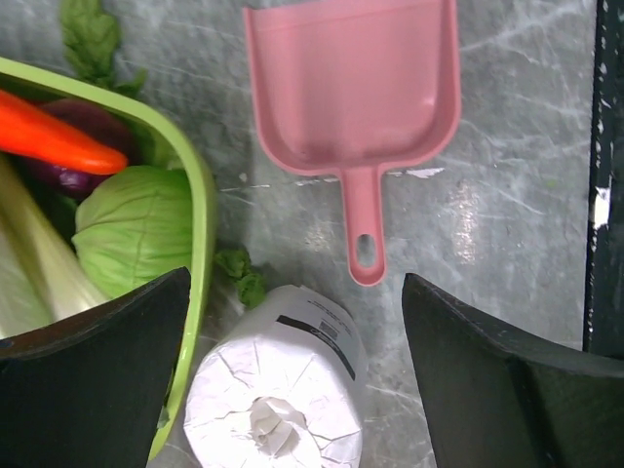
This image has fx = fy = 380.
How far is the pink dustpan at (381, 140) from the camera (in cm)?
25.6
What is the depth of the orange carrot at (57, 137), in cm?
22.6
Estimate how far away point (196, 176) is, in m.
0.227
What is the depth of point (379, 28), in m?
0.269
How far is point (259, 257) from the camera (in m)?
0.318
